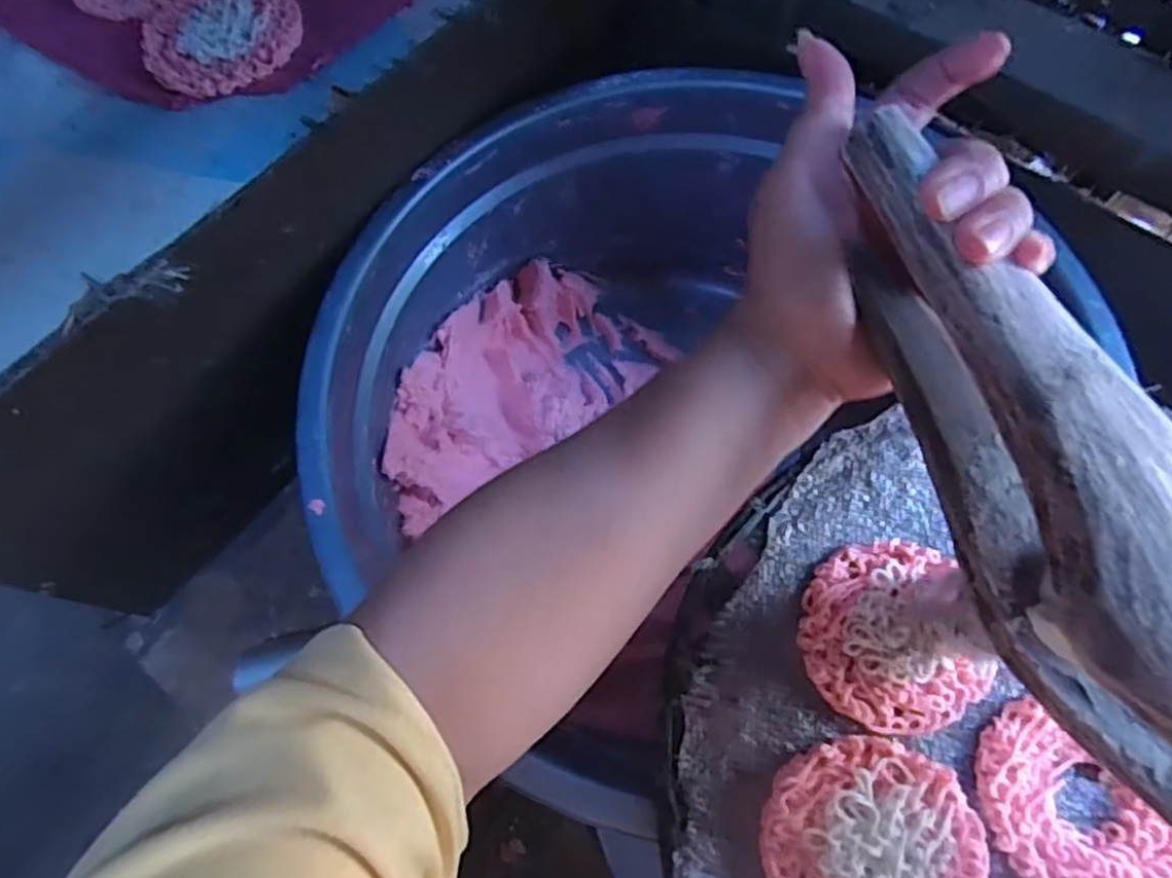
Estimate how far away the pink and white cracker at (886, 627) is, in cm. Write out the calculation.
Edge pixels: (796, 642), (989, 642)
Actual size ≈ 8.1 cm
Size in the image = 989 - 796 = 193 px
Focal length ≈ 710 px
Depth = focal length * actual size / size in the image = 710 * 8.1 / 193 = 29.8 cm
